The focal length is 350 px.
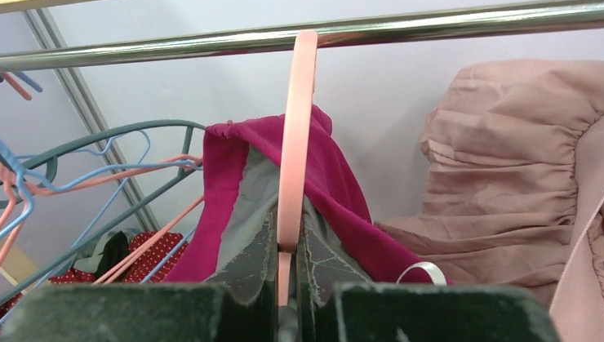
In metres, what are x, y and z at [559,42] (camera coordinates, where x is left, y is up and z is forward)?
(-0.254, 0.127, 0.356)

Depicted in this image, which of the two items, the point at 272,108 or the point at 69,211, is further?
the point at 69,211

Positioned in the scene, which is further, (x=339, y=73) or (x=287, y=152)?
(x=339, y=73)

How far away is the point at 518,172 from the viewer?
21.4cm

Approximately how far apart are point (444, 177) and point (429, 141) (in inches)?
3.07

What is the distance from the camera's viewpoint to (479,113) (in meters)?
0.251

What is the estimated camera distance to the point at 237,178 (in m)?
0.286

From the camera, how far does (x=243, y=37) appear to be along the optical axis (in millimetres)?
157

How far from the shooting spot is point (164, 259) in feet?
2.145

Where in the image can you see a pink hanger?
(295,138)

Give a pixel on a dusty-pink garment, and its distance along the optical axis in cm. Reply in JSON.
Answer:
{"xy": [519, 171], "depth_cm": 21.3}

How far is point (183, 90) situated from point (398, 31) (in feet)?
1.716

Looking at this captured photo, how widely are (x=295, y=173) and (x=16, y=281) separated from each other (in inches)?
16.41

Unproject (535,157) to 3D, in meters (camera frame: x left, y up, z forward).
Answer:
(-0.132, 0.007, 0.203)

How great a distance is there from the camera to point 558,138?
193mm

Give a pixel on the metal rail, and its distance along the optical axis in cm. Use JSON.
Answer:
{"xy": [437, 25], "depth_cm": 13.6}

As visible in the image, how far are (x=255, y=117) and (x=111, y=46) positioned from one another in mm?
395

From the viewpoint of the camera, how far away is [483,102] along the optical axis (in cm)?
25.4

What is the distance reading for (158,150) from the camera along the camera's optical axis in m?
0.708

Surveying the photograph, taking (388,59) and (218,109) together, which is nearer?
(388,59)
